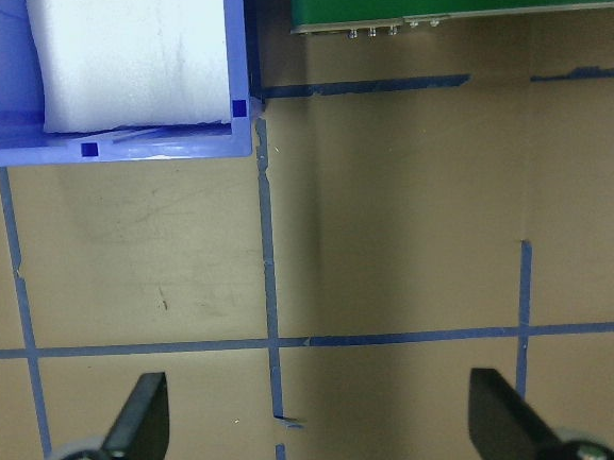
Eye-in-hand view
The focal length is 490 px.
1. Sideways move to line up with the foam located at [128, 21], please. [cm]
13.3 centimetres to the left to line up with the foam located at [128, 21].
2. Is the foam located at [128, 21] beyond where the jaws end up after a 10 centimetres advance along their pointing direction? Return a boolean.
true
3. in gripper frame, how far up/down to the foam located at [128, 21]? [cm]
For the arm to point straight at the foam located at [128, 21], its up/down shift in the gripper frame is 17.8 centimetres up.
